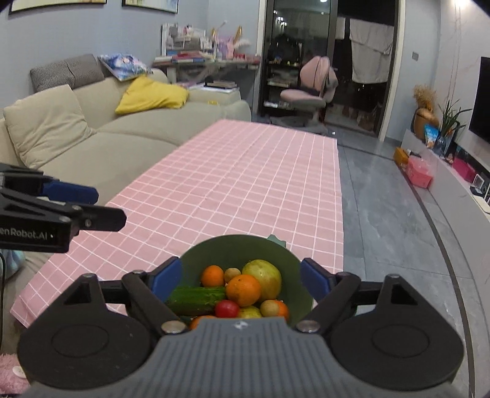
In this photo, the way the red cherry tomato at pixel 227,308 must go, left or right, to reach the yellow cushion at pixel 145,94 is left.
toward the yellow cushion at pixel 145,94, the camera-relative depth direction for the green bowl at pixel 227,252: farther
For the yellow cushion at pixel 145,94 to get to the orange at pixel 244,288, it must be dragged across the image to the right.
